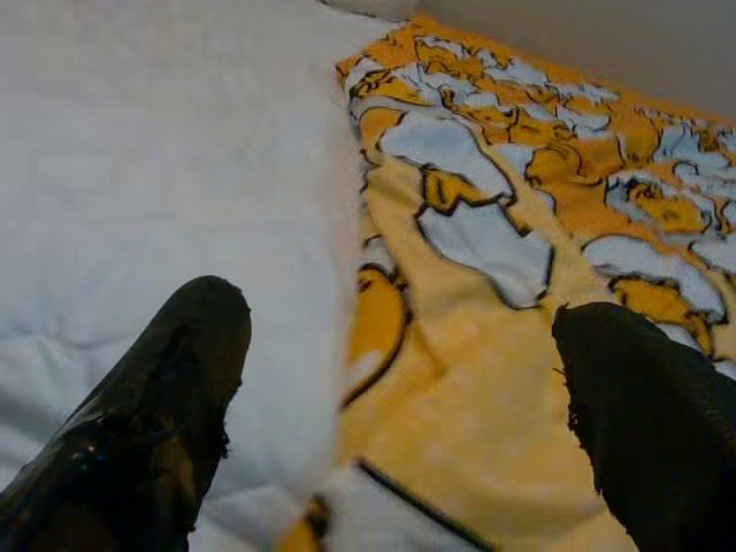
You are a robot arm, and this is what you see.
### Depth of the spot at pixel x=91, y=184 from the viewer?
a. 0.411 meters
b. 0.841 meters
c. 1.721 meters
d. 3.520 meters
a

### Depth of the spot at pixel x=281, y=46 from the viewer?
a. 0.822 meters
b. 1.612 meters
a

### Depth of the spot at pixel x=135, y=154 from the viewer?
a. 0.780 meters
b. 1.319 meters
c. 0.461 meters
c

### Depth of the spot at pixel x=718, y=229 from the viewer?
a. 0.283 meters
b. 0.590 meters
b

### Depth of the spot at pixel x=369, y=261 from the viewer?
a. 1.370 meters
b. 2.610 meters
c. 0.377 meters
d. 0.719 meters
c

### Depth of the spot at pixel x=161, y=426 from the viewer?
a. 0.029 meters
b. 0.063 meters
b

